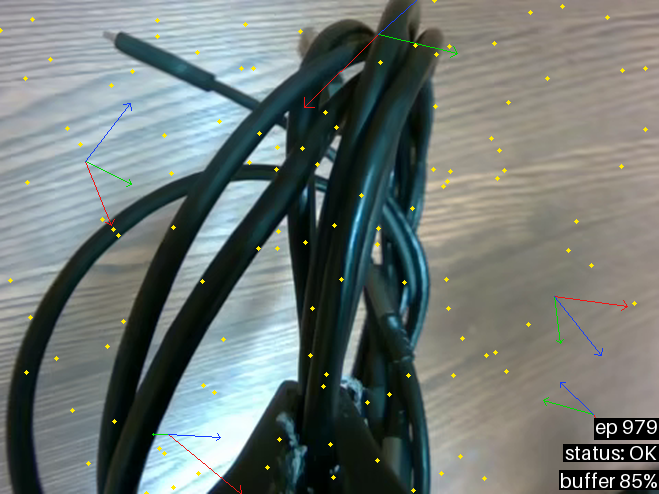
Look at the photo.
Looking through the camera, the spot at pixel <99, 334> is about 31.1 centimetres away.
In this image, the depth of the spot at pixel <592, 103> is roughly 44.2 centimetres.
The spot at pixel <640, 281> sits 48.0 centimetres from the camera.
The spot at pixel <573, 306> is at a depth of 45.2 centimetres.
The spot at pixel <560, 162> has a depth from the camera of 43.4 centimetres.
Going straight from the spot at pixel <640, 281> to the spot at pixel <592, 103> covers 19.7 centimetres.
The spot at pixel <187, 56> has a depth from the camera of 31.9 centimetres.
